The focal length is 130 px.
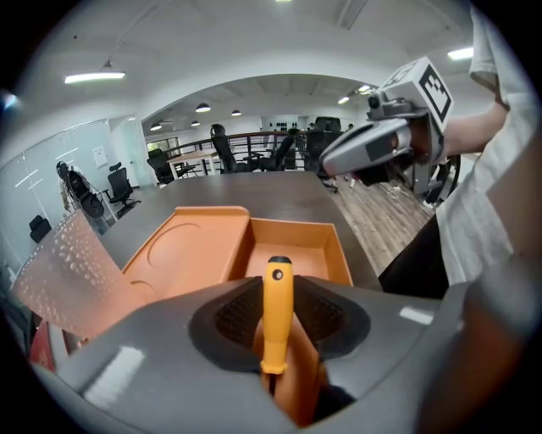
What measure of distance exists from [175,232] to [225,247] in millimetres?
91

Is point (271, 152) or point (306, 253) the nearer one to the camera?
point (306, 253)

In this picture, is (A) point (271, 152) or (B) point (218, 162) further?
(B) point (218, 162)

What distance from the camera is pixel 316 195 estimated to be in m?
0.39

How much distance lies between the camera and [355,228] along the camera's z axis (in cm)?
137.2

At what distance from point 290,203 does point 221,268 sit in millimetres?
273

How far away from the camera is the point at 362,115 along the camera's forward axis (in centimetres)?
387.3

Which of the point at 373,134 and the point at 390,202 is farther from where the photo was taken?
the point at 390,202

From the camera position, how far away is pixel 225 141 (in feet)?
4.93

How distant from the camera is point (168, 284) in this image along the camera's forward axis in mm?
93

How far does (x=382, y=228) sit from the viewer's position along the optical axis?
131.8 centimetres

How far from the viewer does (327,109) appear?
4428 millimetres

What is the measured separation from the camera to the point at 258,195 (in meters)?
0.40

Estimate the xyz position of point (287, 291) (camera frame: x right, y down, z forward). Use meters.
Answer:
(0.010, 0.058, 0.089)

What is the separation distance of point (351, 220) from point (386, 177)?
61.95 inches

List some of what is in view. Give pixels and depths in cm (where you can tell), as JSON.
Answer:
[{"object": "orange container", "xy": [341, 254], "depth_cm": 13.7}, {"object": "screwdriver", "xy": [276, 309]}, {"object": "translucent cup", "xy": [63, 271]}]

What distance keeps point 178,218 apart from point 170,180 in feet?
9.04

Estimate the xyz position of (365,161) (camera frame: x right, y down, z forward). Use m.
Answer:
(0.097, -0.057, 0.111)
